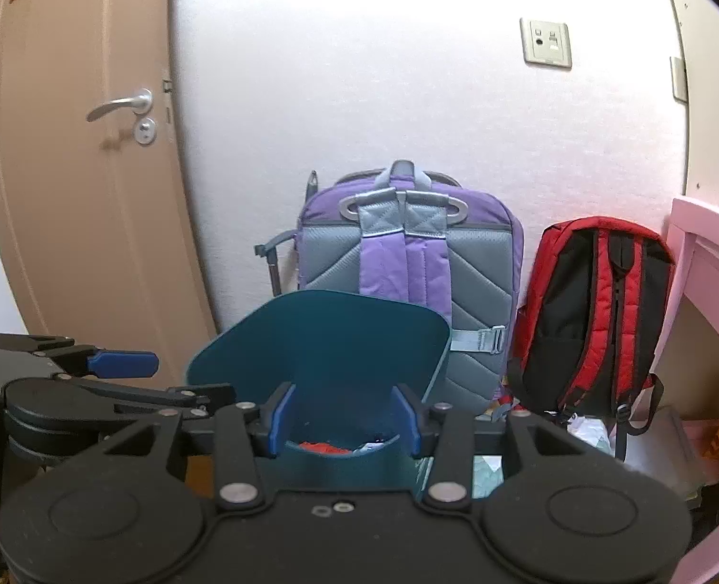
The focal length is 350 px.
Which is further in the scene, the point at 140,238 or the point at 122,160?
the point at 140,238

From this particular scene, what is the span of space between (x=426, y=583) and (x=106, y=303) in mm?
960

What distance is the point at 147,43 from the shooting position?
48.3cm

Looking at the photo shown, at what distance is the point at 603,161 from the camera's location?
0.47m

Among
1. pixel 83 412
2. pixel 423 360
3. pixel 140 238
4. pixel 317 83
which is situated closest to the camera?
pixel 83 412

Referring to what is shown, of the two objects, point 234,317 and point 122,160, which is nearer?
point 122,160

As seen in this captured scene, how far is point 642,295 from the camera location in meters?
0.45

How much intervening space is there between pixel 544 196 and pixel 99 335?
3.604 feet

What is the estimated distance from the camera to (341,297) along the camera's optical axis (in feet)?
1.43

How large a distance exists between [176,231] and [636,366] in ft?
2.97

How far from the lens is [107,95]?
0.52 m

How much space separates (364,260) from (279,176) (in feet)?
1.12

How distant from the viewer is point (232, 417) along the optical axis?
0.09 m

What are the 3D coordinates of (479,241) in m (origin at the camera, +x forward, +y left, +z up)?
(0.406, -0.143, 0.061)

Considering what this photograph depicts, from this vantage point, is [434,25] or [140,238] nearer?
[434,25]

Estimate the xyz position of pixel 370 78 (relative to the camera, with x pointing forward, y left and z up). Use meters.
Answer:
(0.531, -0.022, 0.367)

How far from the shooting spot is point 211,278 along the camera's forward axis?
81.2cm

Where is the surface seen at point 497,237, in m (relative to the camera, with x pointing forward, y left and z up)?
(0.402, -0.166, 0.067)

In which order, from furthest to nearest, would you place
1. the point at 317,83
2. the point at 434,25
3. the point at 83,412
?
1. the point at 317,83
2. the point at 434,25
3. the point at 83,412

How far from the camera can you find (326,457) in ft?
0.72

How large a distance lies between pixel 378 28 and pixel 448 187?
0.35 meters

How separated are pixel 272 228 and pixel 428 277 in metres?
0.41

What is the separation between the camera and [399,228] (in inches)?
16.24
